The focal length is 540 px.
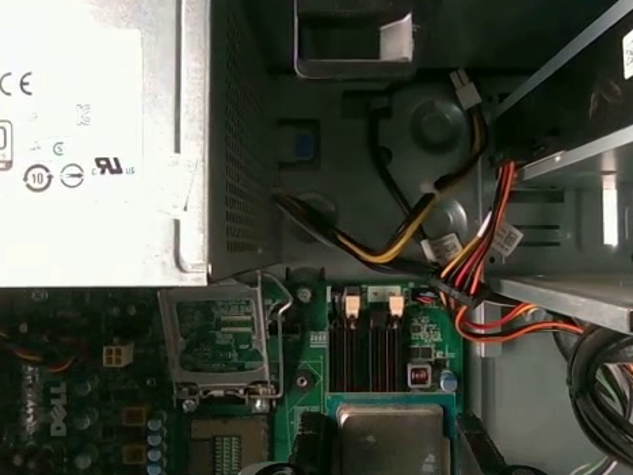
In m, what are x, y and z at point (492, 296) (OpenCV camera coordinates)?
(0.085, 0.028, 0.255)

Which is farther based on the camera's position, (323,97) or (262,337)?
(323,97)

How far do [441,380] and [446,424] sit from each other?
0.395 feet

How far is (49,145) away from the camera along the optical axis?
13.2 cm

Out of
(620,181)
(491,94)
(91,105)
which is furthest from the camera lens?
(491,94)

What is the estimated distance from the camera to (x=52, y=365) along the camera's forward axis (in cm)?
27.2

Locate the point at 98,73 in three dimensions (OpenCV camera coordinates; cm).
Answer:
(-5.3, -3.9, 13.2)

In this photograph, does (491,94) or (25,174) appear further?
(491,94)

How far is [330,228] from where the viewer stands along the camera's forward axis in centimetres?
25.6

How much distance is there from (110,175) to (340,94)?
0.570 feet

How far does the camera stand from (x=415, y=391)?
262mm

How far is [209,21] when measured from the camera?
131 mm

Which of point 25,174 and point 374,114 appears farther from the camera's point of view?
point 374,114

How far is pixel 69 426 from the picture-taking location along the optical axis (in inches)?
10.84

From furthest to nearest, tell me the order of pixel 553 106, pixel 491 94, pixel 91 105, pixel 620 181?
pixel 491 94 → pixel 620 181 → pixel 553 106 → pixel 91 105

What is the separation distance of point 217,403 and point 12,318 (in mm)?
109

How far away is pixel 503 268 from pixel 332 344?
96mm

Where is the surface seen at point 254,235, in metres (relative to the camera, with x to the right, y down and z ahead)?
(-0.022, -0.001, 0.197)

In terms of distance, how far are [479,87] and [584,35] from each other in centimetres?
10.3

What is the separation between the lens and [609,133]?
154 millimetres

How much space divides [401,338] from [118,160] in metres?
0.178

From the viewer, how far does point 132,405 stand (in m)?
0.273

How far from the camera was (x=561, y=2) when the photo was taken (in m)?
0.162
